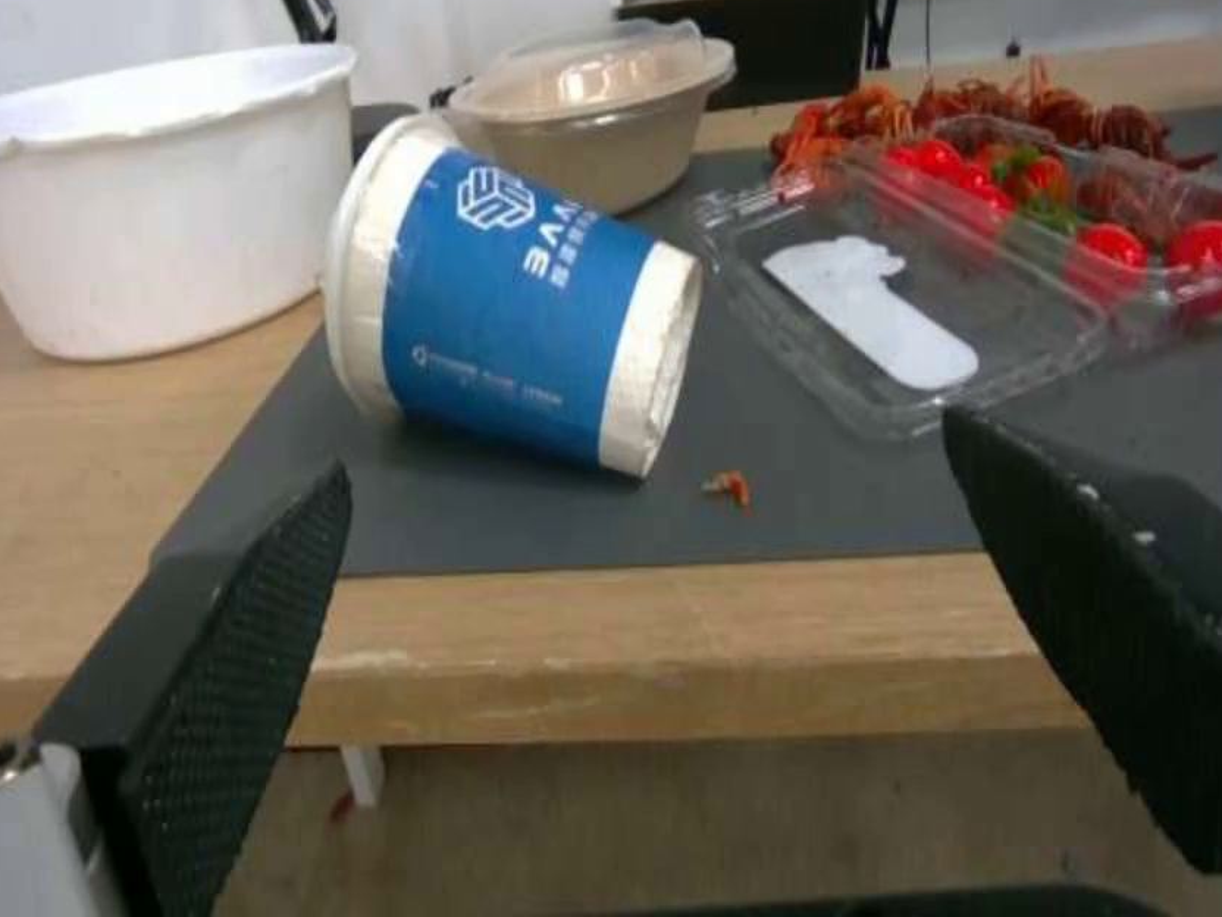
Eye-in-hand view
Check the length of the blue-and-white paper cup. 0.131 m
